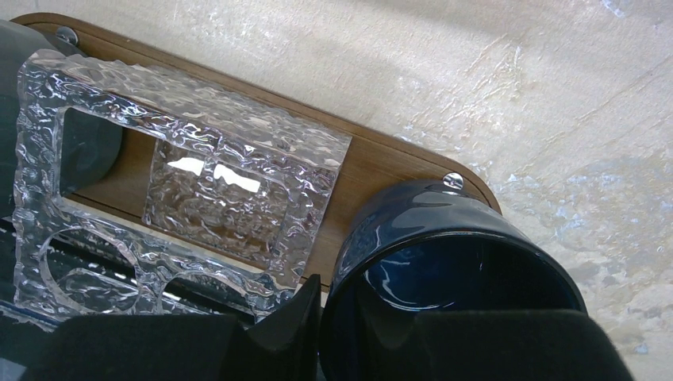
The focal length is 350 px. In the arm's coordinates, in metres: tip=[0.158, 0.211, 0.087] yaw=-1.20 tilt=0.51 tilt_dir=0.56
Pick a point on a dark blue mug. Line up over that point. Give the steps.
Dark blue mug: pixel (440, 255)
Where the gripper would land: (347, 234)
Error right in the image: about 0.051 m
Error up in the image: about -0.005 m
Image right, in the arm's axes = (cos(yaw), sin(yaw)) = (cos(-1.20), sin(-1.20)) = (0.362, -0.932)
Image up, in the arm's axes = (-sin(yaw), cos(yaw)) = (0.932, 0.362)
Move = error right * image right + error up * image up = 0.051 * (0.362, -0.932) + (-0.005) * (0.932, 0.362) = (0.014, -0.049) m
New position = tip + move = (0.158, 0.211) + (0.014, -0.049) = (0.172, 0.162) m
Length of the move = sqrt(0.014^2 + (-0.049)^2) = 0.051 m
Lined up already (within 0.02 m)? 0.051 >= 0.02, so no
